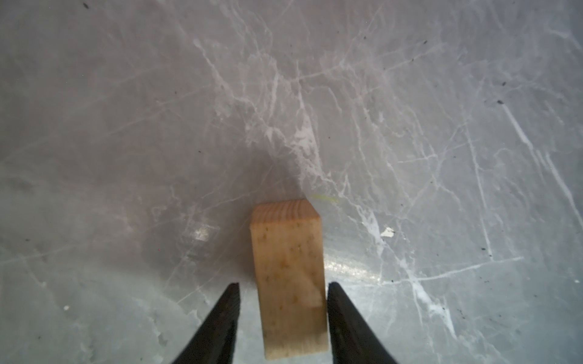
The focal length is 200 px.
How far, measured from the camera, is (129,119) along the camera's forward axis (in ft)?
0.329

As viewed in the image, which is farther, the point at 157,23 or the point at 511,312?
the point at 511,312

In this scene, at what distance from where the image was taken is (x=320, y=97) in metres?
0.105

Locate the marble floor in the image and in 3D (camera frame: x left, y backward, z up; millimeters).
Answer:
(347, 267), at (-37, -120, -49)

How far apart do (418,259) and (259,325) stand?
102 millimetres

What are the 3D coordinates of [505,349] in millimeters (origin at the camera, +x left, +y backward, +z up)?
(-148, -137, -107)

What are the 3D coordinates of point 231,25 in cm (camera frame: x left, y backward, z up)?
(2.5, -9.8, 6.9)

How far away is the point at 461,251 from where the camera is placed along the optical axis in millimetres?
124

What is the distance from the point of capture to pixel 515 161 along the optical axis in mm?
118

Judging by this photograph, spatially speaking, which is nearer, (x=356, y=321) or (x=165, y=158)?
(x=356, y=321)

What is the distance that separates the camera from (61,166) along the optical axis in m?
0.101

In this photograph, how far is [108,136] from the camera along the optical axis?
101 millimetres

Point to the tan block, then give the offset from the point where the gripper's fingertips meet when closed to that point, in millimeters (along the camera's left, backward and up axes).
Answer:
[288, 277], offset (-3, 8, 12)

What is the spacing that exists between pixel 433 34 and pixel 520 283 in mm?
153

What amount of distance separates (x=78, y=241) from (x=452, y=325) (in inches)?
8.85

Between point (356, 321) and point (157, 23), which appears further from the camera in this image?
point (157, 23)

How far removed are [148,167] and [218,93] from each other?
50 mm

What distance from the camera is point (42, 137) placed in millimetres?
99

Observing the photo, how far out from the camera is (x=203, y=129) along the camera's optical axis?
0.104 meters
